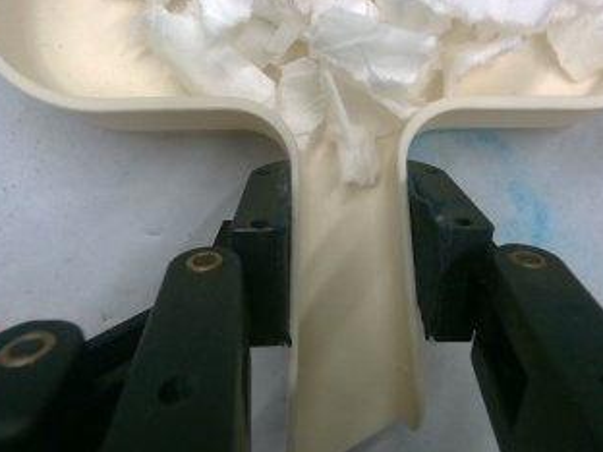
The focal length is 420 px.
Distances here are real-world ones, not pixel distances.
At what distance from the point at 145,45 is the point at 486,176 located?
9.6cm

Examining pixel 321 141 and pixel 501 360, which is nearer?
pixel 501 360

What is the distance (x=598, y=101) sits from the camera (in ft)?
0.283

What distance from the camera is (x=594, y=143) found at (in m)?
0.112

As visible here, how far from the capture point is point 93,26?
11.0cm

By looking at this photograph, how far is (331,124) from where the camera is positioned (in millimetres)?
101

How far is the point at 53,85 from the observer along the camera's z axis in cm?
10.5

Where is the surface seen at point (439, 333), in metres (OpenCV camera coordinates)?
(0.025, 0.020, 0.075)

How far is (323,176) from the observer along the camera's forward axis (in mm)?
100

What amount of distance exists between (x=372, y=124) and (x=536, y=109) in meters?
0.036

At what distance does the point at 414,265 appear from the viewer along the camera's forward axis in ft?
0.275

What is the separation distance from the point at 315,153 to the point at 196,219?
38 mm

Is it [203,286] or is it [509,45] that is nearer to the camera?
[203,286]

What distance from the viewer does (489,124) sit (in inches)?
3.85

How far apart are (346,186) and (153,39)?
2.39 inches

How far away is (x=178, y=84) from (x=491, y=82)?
0.261 ft

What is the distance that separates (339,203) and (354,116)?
21 millimetres

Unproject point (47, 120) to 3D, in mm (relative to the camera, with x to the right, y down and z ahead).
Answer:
(-71, -30, 119)

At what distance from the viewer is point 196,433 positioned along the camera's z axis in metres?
0.041

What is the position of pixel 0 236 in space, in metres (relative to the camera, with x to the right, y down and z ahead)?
(-0.081, 0.003, 0.116)

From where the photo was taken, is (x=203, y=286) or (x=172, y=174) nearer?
(x=203, y=286)
